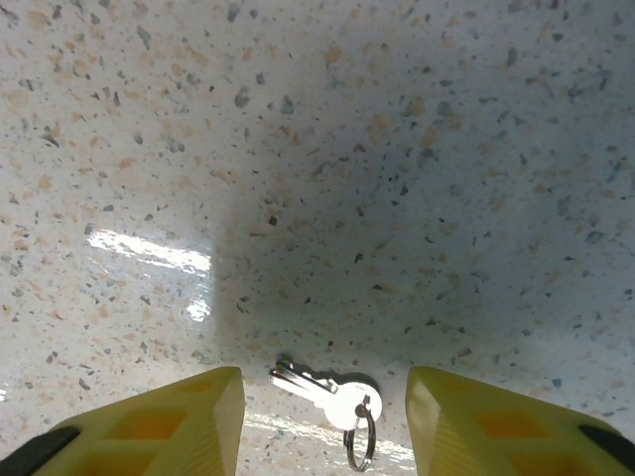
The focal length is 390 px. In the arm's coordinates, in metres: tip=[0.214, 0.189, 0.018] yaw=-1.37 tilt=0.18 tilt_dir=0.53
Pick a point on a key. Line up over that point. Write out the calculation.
Key: at (338, 399)
Where the gripper would land: (326, 361)
Gap right in the image ~ 0.004 m
Gap up in the image ~ -0.012 m
Image right, in the arm's axes = (cos(yaw), sin(yaw)) = (cos(-1.37), sin(-1.37)) = (0.199, -0.980)
Image up, in the arm's axes = (-sin(yaw), cos(yaw)) = (0.980, 0.199)
Move = gap right * image right + gap up * image up = 0.004 * (0.199, -0.980) + (-0.012) * (0.980, 0.199) = (-0.011, -0.006) m
Goal = tip + move = (0.214, 0.189) + (-0.011, -0.006) = (0.203, 0.183) m
Distance to move = sqrt((-0.011)**2 + (-0.006)**2) = 0.013 m
Already lined up (within 0.02 m)? 0.013 < 0.02, so yes
